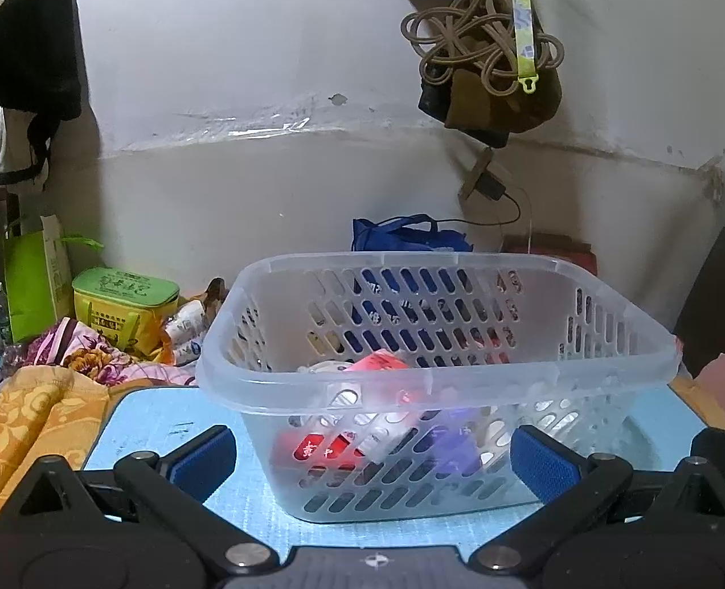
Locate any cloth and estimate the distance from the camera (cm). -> (13, 430), 55.8cm
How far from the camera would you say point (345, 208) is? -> 97.6cm
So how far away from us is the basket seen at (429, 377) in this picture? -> 18.1cm
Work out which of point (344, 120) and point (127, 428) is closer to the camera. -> point (127, 428)
